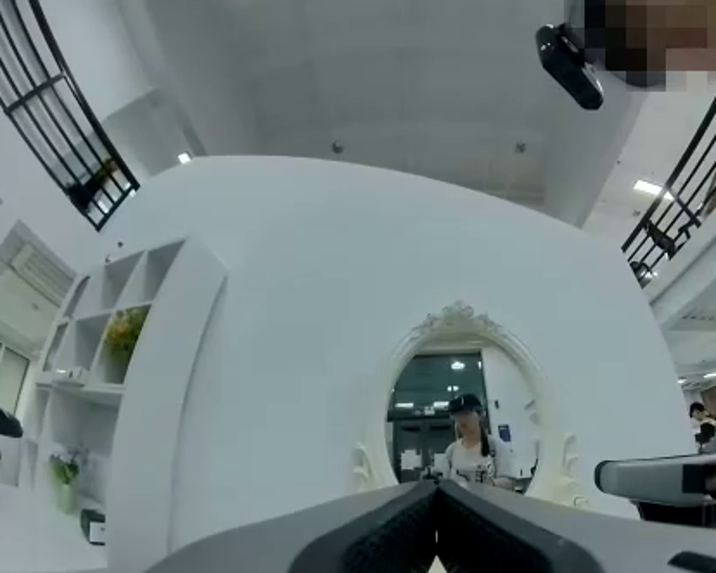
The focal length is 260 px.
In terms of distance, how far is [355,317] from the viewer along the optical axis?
92.0 cm

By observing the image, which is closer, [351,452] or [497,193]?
[351,452]

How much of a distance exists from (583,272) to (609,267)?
0.175 m

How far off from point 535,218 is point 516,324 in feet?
2.158

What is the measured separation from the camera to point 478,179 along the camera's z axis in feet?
14.134

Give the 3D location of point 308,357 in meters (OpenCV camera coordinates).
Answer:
(-0.170, 0.230, 0.865)

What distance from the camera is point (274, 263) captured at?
119.9 cm

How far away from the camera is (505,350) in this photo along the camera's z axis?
27.06 inches

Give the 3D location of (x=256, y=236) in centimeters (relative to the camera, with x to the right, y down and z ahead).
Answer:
(-51.1, -26.0, 136.8)

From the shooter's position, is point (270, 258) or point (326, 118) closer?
point (270, 258)

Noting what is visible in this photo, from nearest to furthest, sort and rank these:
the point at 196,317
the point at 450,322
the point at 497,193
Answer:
the point at 450,322 → the point at 196,317 → the point at 497,193

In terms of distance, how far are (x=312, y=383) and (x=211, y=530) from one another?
0.583 meters

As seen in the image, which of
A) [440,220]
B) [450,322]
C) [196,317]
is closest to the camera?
[450,322]

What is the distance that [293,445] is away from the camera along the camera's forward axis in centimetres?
69.3

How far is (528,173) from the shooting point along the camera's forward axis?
3918 millimetres

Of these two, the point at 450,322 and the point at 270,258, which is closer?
the point at 450,322

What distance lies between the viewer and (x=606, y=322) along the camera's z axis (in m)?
0.676

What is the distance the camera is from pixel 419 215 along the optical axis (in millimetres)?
1212

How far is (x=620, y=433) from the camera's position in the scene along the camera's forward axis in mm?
436

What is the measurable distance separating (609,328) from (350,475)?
103.0 cm

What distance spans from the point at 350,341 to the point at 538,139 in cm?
464.2

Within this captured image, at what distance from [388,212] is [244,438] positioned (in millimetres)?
1100

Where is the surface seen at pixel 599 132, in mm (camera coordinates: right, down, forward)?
(3266, -2560, 2688)
